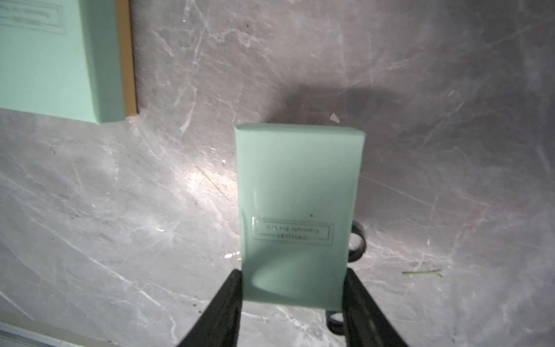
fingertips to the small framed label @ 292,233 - right: 3 millimetres, up: 28 millimetres and forward: 1 millimetre
